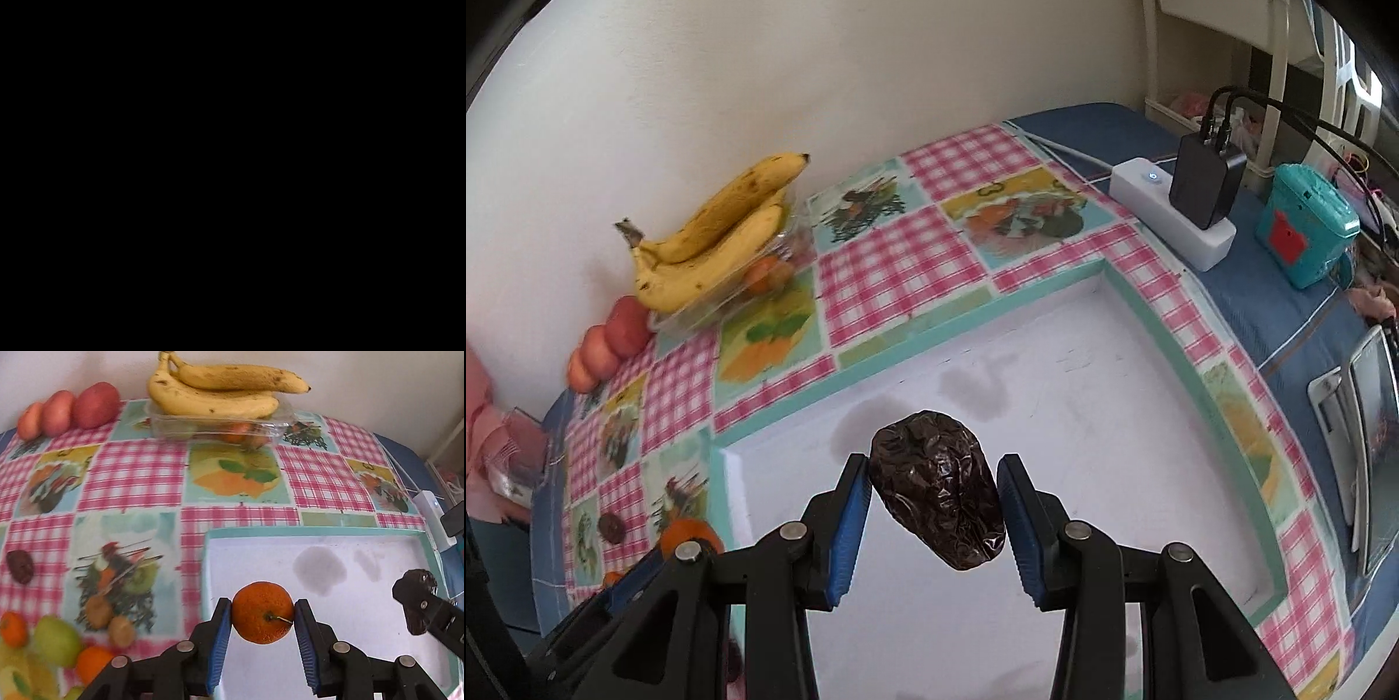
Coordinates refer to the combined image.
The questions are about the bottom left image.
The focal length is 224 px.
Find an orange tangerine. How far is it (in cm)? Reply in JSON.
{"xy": [264, 611], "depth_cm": 11.2}
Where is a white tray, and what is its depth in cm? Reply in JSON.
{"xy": [365, 540], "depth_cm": 24.6}
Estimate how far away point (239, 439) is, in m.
0.271
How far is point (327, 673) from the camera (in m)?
0.065
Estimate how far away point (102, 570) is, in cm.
16.9
